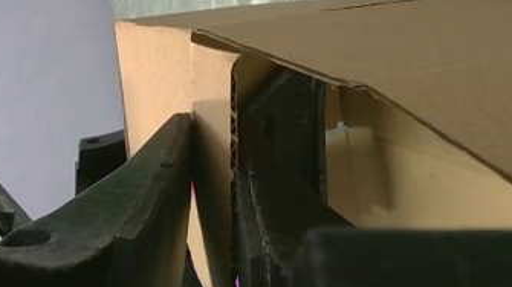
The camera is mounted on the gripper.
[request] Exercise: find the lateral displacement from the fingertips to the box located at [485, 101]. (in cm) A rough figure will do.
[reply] right by 4
